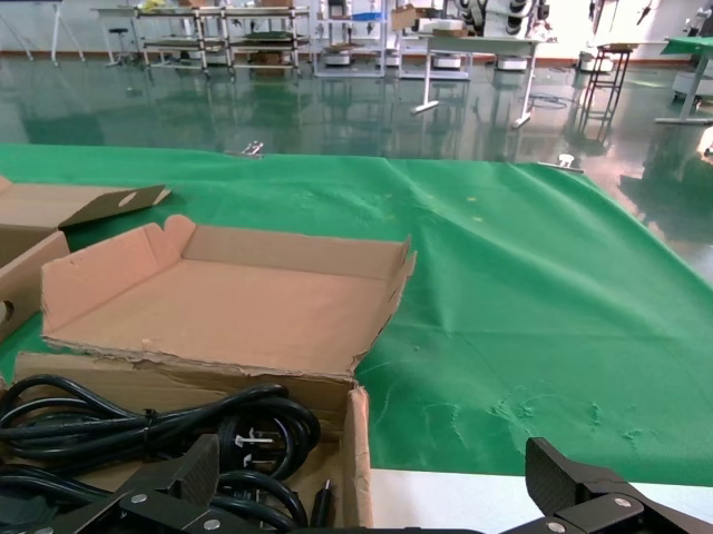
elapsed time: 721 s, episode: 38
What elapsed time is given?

The elapsed time given is 721 s.

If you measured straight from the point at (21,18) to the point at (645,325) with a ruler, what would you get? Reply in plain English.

Somewhere around 715 centimetres.

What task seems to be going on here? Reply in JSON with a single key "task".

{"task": "packing or unpacking black cables in a cardboard box"}

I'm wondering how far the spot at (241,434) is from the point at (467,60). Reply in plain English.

The distance is about 507 centimetres.

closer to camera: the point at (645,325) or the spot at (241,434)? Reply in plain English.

Pretty sure it's the spot at (241,434).

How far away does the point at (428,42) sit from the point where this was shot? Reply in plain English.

Depth: 297 centimetres.

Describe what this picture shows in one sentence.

An open cardboard box holding coiled black cables sits on a table with a green cover, with black gripper fingers at the bottom edge and tables and shelves in the room behind.

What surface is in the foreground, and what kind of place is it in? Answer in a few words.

A green-covered table in a workshop or lab.

